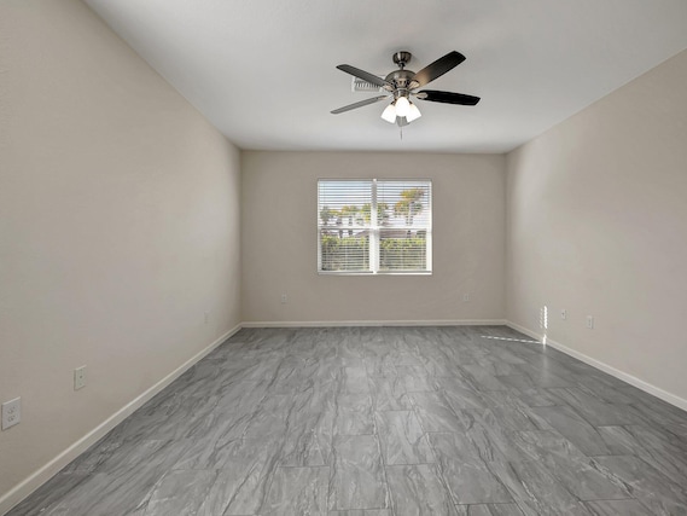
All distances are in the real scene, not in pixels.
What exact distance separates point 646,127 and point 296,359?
12.5ft

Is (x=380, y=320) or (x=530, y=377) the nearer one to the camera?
(x=530, y=377)

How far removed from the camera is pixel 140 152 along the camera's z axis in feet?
9.02

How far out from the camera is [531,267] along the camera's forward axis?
185 inches

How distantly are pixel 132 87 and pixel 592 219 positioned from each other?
418 centimetres

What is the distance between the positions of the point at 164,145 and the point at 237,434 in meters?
2.37

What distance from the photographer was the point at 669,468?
1824 millimetres

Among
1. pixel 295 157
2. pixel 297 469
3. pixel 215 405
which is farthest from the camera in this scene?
pixel 295 157

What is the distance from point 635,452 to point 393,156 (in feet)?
14.6

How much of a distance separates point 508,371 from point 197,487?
9.12 feet

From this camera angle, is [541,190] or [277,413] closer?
[277,413]

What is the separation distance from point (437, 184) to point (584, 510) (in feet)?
14.8

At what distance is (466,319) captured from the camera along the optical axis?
215 inches

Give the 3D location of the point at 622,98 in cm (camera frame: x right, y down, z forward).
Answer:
(247, -141, 308)

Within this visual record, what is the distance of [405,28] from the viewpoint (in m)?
2.36

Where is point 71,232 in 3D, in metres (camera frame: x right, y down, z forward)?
(-1.50, -0.14, 2.07)

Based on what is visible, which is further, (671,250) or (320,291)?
(320,291)

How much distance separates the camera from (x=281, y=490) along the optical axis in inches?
68.9

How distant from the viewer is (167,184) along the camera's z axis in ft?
10.4

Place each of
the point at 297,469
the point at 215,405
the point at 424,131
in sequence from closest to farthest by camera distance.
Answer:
the point at 297,469 < the point at 215,405 < the point at 424,131

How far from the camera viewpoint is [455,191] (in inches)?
215

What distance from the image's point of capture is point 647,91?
282 centimetres

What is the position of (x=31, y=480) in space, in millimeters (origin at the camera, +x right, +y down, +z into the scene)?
(-1472, 1053, 1772)
